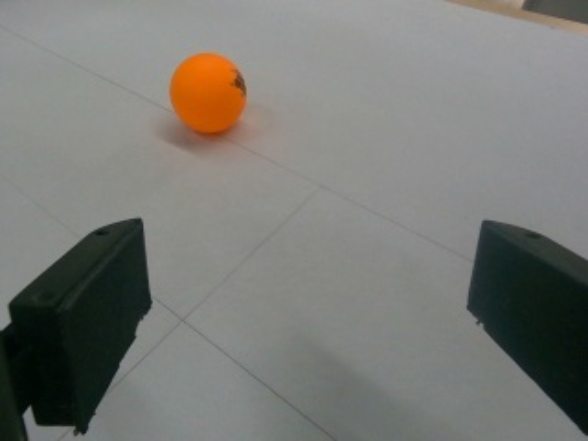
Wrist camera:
Can you tell how far point <41, 394> is from the camera? Roughly is fine. Spell it out.
six centimetres
What's the camera's distance to the table at <434, 138>? Roughly is fine. Spell it out.
twenty-three centimetres
What's the distance from my viewpoint to the ball at <208, 92>? Roughly is fine. Spell it out.
nineteen centimetres
Which would the camera see as farther away: point <487, 59> or point <32, 364>?
point <487, 59>
How far does point <19, 359> lie from the point of view of this shot? Roughly is fine. Spell it out.
six centimetres
Compute the depth of point <522, 114> in camera coordinates. Roughly is fine. Spell it out.
twenty-five centimetres
Compare the depth of point <203, 136> and point <26, 372>. Which is farther?
point <203, 136>
